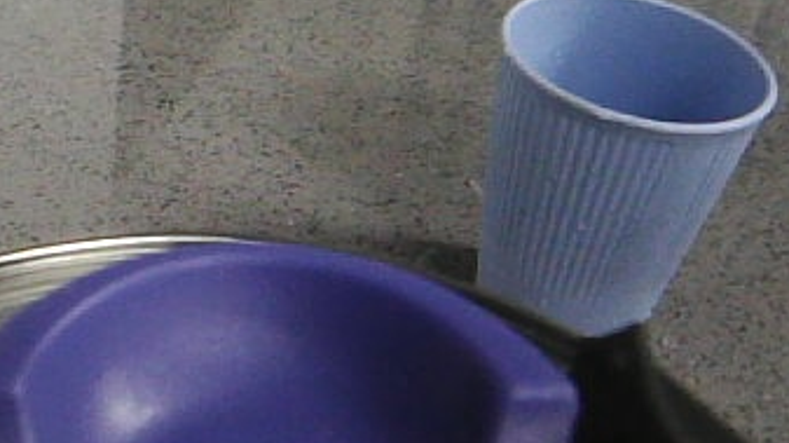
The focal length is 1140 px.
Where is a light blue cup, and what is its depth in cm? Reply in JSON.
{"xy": [633, 167], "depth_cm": 32.8}
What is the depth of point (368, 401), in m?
0.101
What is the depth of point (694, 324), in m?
0.405
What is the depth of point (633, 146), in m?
0.325
